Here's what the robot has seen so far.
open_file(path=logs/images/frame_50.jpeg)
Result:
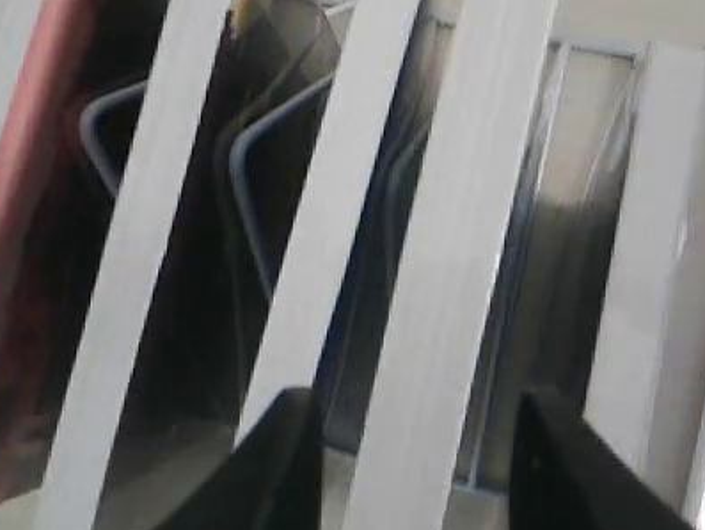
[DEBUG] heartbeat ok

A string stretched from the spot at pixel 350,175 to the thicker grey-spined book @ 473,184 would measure 2.4 cm.
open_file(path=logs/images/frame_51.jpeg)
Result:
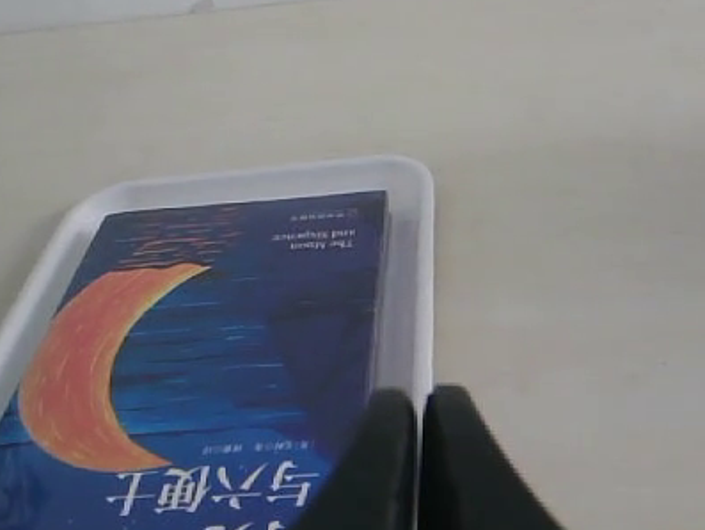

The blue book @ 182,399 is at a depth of 35.2 cm.
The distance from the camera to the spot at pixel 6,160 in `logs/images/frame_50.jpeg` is 19.6 cm.
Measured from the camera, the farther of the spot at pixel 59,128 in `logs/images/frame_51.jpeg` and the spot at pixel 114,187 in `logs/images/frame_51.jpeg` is the spot at pixel 59,128 in `logs/images/frame_51.jpeg`.
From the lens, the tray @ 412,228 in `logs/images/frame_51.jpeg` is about 42.3 cm away.
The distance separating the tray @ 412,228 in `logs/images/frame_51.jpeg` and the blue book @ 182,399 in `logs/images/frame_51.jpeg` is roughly 13.7 cm.
